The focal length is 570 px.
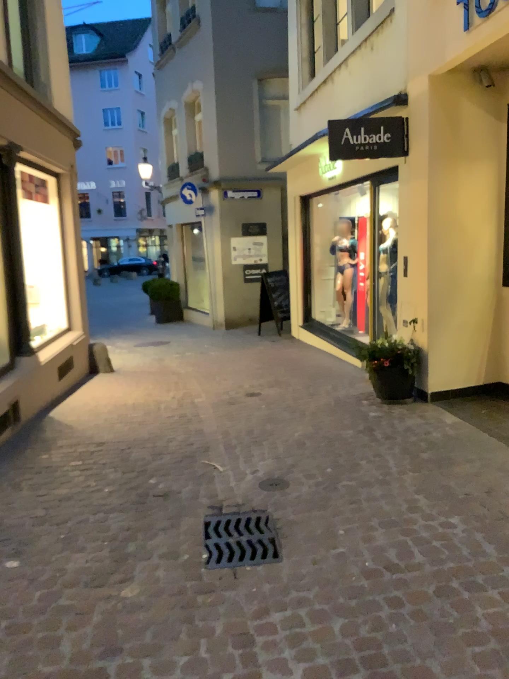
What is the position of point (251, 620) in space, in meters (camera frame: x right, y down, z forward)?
(-0.01, 1.12, 2.20)

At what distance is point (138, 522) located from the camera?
10.1 feet

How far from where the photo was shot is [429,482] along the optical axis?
3389 millimetres

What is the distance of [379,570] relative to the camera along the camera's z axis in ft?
8.20

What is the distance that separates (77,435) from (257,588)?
8.86ft

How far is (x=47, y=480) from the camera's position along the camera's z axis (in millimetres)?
3707

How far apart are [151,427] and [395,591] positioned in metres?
2.95

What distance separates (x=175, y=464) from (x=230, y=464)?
0.39m

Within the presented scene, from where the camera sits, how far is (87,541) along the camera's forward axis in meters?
2.87

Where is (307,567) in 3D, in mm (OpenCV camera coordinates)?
(246, 1069, 2578)

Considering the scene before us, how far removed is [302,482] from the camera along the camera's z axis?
3561mm

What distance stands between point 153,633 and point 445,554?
1332mm

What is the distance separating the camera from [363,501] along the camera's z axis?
10.6 ft

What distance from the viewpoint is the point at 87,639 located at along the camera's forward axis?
6.90 feet

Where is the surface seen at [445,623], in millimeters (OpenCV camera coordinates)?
(713, 1081, 2109)

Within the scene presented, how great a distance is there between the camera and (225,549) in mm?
2816
